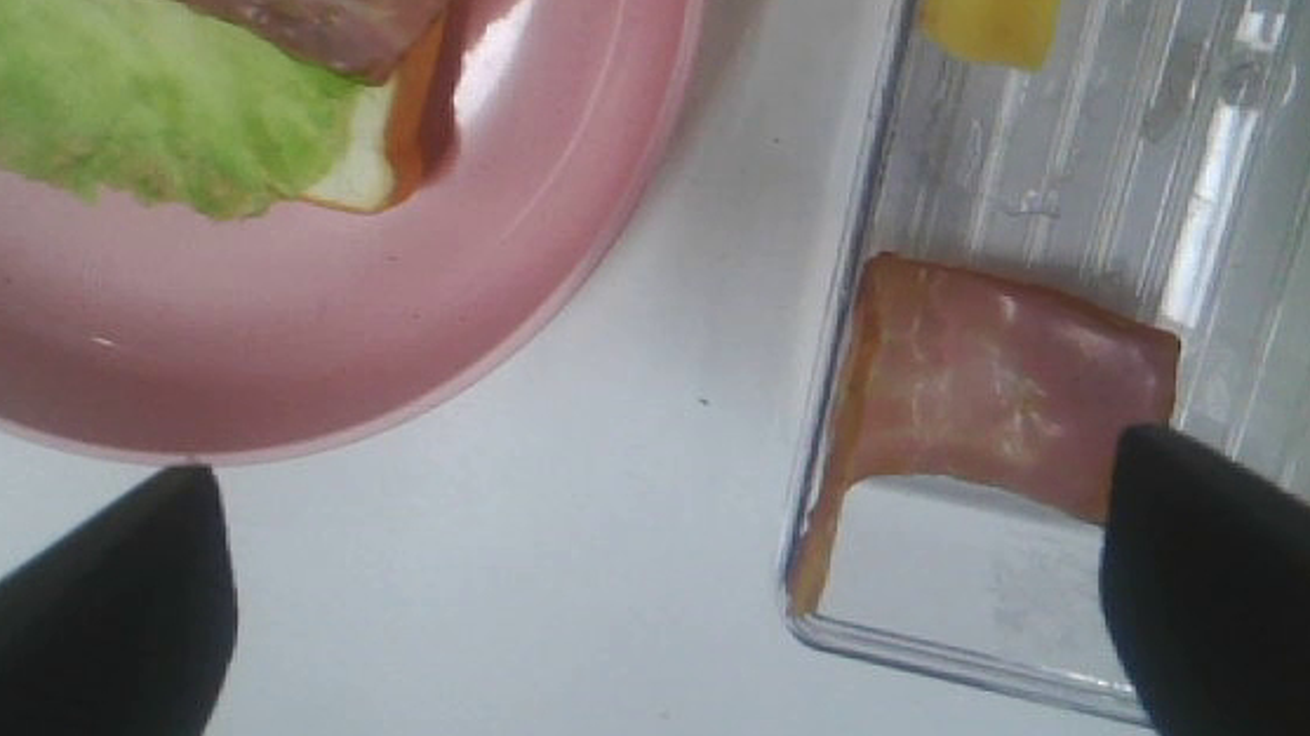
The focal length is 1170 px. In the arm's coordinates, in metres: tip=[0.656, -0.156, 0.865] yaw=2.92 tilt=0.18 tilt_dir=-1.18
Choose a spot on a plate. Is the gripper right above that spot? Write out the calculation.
Plate: at (111, 328)
Going straight down, the gripper lands at: (693, 265)
Error right in the picture ≈ -0.115 m
Error up in the picture ≈ -0.016 m
Picture right, in the arm's axes = (cos(yaw), sin(yaw)) = (cos(2.92), sin(2.92)) = (-0.976, 0.220)
Picture up, in the arm's axes = (-sin(yaw), cos(yaw)) = (-0.220, -0.976)
Move = error right × picture right + error up × picture up = -0.115 × (-0.976, 0.220) + (-0.016) × (-0.220, -0.976) = (0.116, -0.010) m
Goal = tip + move = (0.656, -0.156) + (0.116, -0.010) = (0.772, -0.166) m
Length of the move = √(0.116² + (-0.010)²) = 0.116 m
Lined up (within 0.02 m)? 0.116 ≥ 0.02, so no
